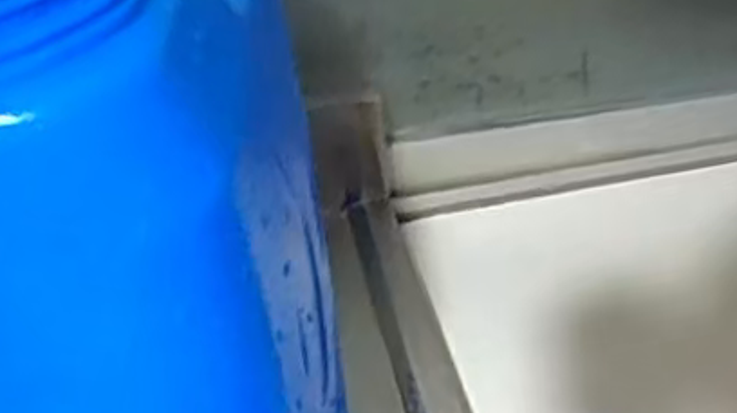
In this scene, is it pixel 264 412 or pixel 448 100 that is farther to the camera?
pixel 448 100

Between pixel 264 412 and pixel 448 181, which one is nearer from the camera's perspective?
pixel 264 412

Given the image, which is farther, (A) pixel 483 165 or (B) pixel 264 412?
(A) pixel 483 165

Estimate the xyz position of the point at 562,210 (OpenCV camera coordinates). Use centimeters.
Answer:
(18.3, 0.4, 96.8)

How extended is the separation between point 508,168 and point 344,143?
0.16 meters

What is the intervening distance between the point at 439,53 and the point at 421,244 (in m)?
0.18

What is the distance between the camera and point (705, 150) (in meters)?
0.97

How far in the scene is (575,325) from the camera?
0.82 metres

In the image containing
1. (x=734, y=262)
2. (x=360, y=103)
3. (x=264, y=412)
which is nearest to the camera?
(x=264, y=412)

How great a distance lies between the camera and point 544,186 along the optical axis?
37.69 inches

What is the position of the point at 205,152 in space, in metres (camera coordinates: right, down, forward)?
(-0.048, -0.017, 0.328)

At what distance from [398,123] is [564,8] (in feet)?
0.84

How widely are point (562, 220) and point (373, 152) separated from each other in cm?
20.2

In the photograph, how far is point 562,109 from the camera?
3.301 feet

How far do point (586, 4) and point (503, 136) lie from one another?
206 millimetres

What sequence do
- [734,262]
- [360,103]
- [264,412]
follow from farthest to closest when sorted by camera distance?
[734,262], [360,103], [264,412]

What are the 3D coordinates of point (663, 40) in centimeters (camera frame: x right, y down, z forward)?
(31.8, -18.0, 108.5)

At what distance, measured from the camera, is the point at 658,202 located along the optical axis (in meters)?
0.98

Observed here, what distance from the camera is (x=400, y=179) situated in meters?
0.93

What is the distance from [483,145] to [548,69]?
97 millimetres

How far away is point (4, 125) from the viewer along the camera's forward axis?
11.29 inches

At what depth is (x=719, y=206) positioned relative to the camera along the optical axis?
98.7cm

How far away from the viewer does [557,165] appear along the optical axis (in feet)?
3.12
